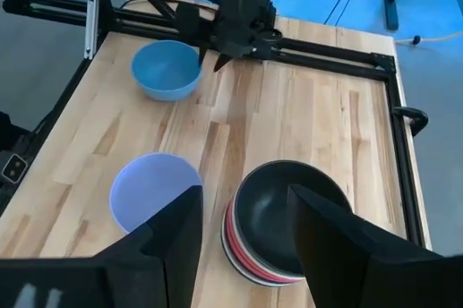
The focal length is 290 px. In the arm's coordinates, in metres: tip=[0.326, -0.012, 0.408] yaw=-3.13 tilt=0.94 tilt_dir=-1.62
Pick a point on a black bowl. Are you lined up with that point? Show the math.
Black bowl: at (264, 178)
Spot straight below the gripper: (207, 301)
Error right in the image ≈ 0.073 m
Error up in the image ≈ 0.147 m
Image right, in the arm's axes = (cos(yaw), sin(yaw)) = (cos(-3.13), sin(-3.13)) = (-1.000, -0.012)
Image up, in the arm's axes = (-sin(yaw), cos(yaw)) = (0.012, -1.000)
Move = error right × image right + error up × image up = 0.073 × (-1.000, -0.012) + 0.147 × (0.012, -1.000) = (-0.071, -0.148) m
New position = tip + move = (0.326, -0.012) + (-0.071, -0.148) = (0.255, -0.160) m
Distance to move = √((-0.071)² + (-0.148)²) = 0.164 m
Lined up (within 0.02 m)? 0.164 ≥ 0.02, so no
